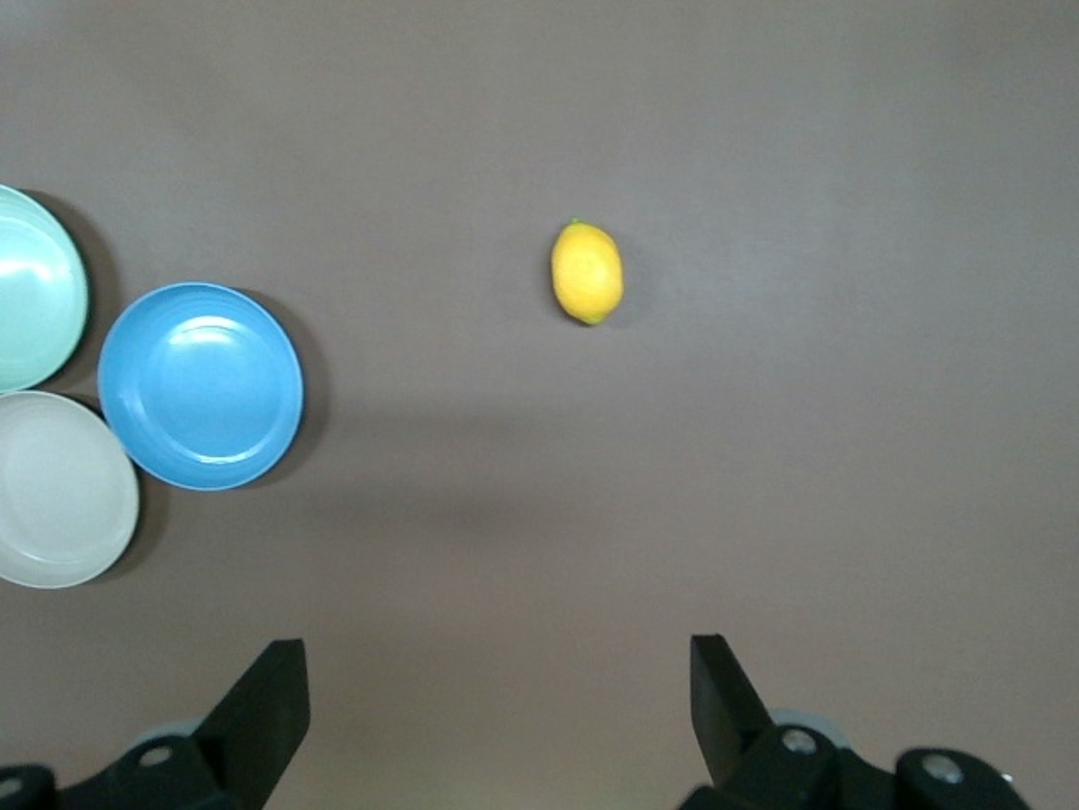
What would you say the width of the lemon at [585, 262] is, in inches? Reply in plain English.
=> The width across the lemon at [585, 262] works out to 2.3 inches.
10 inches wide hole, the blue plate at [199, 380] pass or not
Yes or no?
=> yes
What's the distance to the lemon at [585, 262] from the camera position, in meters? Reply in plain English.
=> The lemon at [585, 262] appears at a camera distance of 0.548 meters.
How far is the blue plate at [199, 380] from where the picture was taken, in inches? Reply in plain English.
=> The distance from the camera to the blue plate at [199, 380] is 24.8 inches.
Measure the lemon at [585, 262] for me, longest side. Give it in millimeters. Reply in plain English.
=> The maximum extent of the lemon at [585, 262] is roughly 88 millimeters.
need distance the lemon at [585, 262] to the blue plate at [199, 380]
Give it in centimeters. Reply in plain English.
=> The distance of the lemon at [585, 262] from the blue plate at [199, 380] is about 39.0 centimeters.
